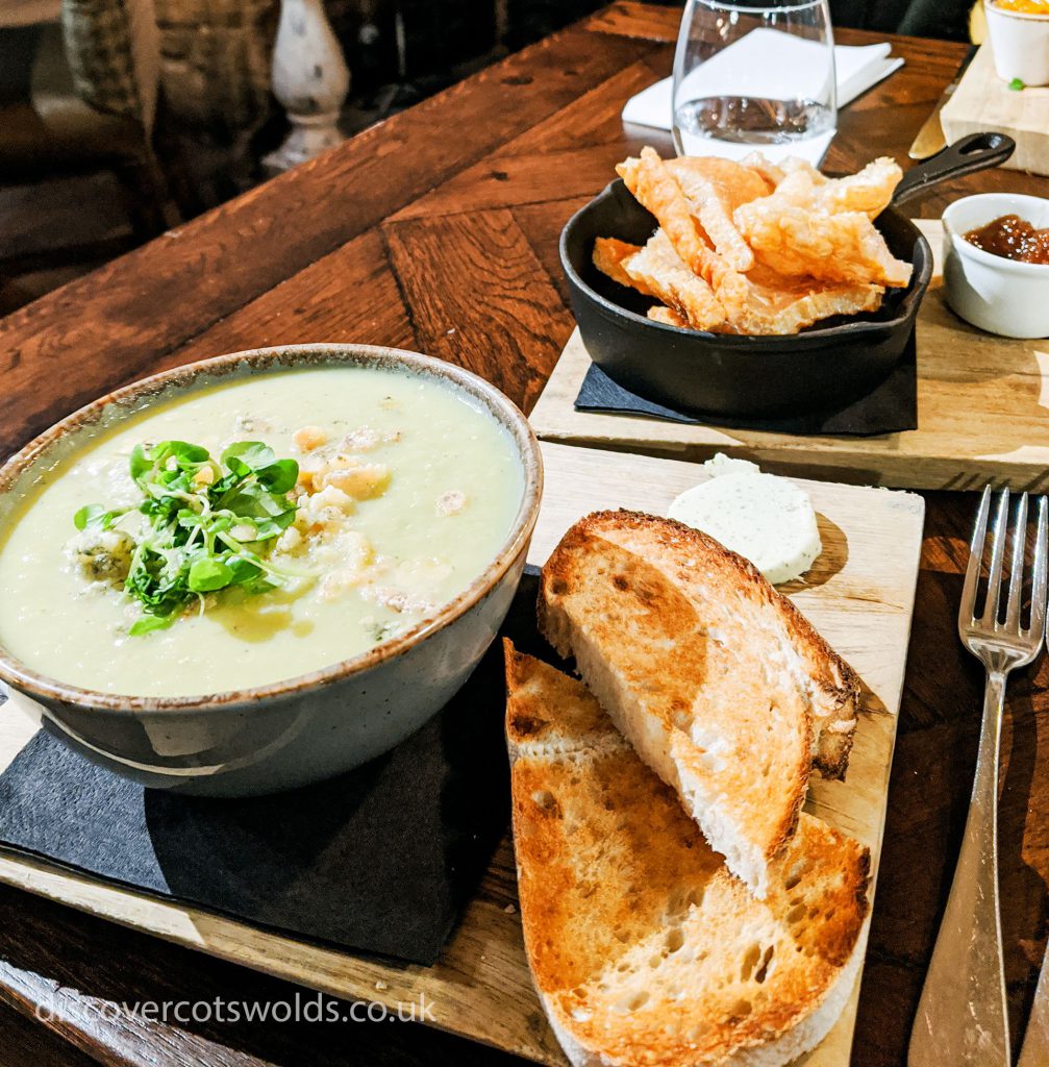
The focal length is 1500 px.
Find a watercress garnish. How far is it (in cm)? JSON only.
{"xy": [201, 524], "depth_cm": 45.2}
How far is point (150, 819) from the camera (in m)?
0.46
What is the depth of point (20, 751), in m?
0.48
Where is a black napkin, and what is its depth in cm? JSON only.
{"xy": [838, 420], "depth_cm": 61.0}
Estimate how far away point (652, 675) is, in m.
0.49
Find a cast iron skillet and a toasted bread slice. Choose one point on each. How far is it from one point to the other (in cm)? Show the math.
Cast iron skillet: pixel (752, 361), depth ~ 58.7 cm
Toasted bread slice: pixel (702, 674), depth ~ 49.2 cm
Difference across the image ~ 11.8 cm
Depth difference = 58.7 - 49.2 = 9.5 cm
Total distance = sqrt(difference across the image**2 + depth difference**2) = sqrt(11.8**2 + 9.5**2) = 15.1 cm
